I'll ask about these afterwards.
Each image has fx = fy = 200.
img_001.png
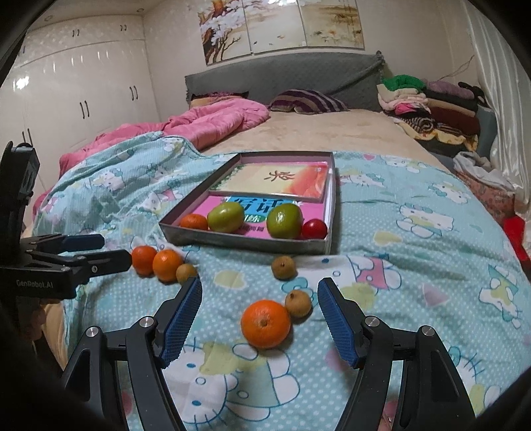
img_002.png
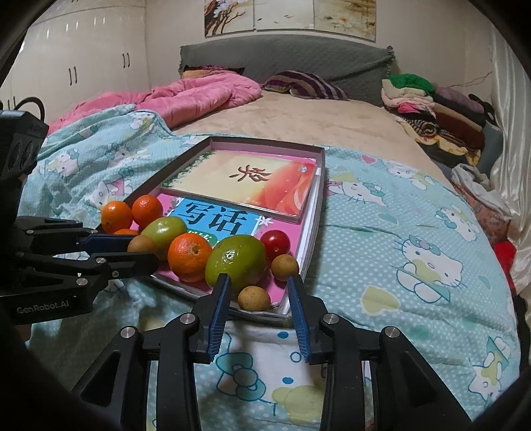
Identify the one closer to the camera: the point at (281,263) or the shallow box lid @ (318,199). The point at (281,263).
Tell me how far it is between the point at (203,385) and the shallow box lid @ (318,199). Estimated: 21.7 centimetres.
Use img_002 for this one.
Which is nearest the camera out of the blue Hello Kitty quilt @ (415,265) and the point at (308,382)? The closer one is the point at (308,382).
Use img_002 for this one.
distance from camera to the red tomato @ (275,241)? Estimated at 17.6 centimetres.
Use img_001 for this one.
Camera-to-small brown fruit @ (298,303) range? 15.8 centimetres, roughly.
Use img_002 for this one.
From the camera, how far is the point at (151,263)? It's roughly 13.6 centimetres from the lens.
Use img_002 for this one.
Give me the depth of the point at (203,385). Depth: 10.4 centimetres.
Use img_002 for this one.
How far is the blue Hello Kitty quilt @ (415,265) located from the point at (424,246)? Estimated: 4.5 centimetres.
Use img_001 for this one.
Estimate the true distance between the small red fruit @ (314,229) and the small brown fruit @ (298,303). Around 8.9 centimetres.
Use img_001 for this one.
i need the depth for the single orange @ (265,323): Maybe 14.4 centimetres.
